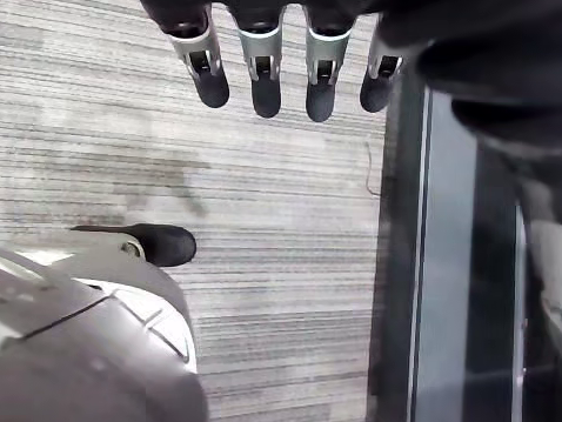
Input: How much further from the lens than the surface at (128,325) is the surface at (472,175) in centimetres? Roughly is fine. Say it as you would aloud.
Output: Forty-three centimetres.
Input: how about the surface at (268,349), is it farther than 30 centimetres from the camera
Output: Yes.
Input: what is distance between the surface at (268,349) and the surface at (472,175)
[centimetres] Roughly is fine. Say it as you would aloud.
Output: Forty-six centimetres.
